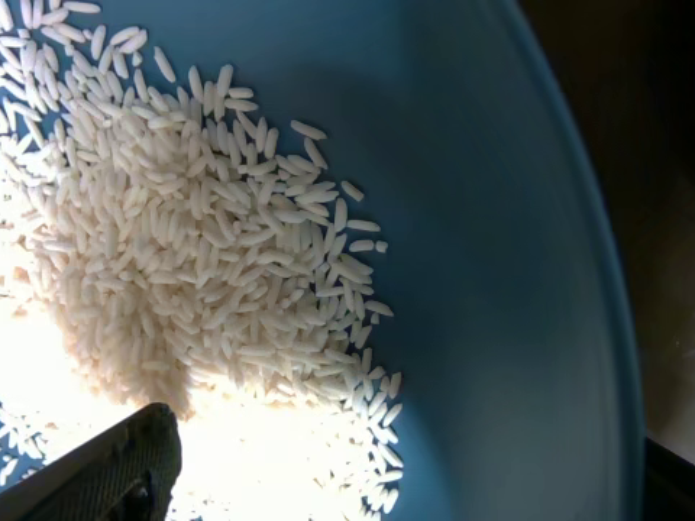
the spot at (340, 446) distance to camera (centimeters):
10.3
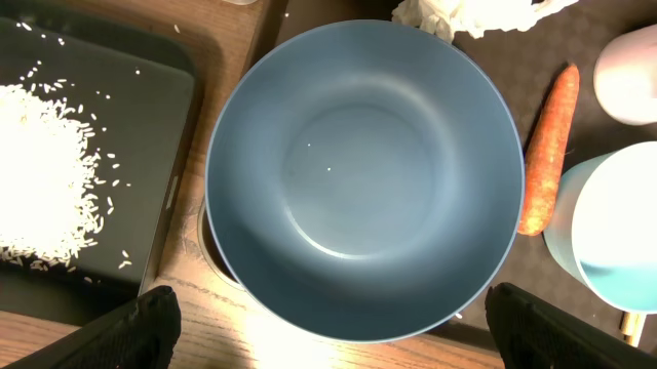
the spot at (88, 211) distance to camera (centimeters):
23.7
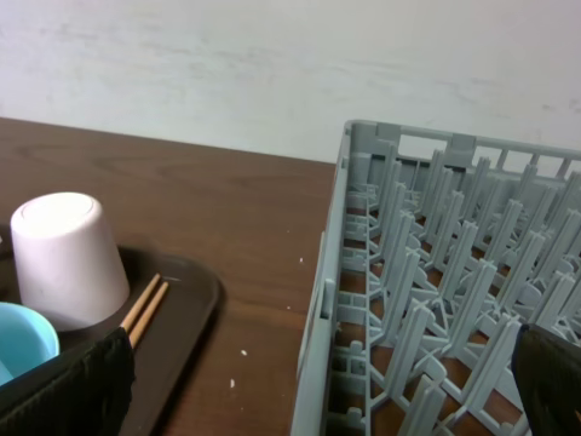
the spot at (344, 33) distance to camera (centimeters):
51.9
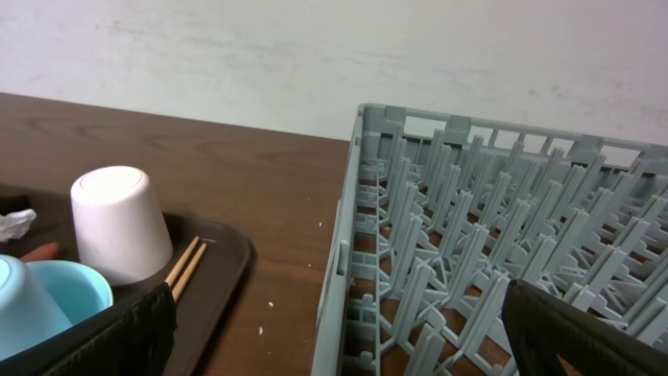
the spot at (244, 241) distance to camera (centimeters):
35.0
